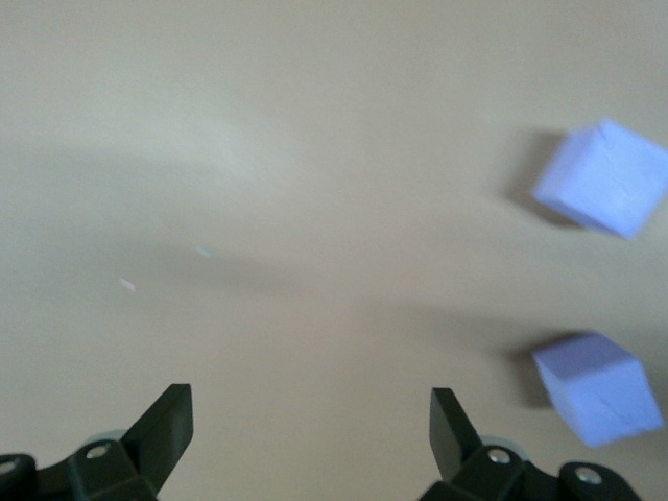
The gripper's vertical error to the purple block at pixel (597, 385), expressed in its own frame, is 2.0 in down.
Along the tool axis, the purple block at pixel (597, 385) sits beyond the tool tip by 5.5 in.
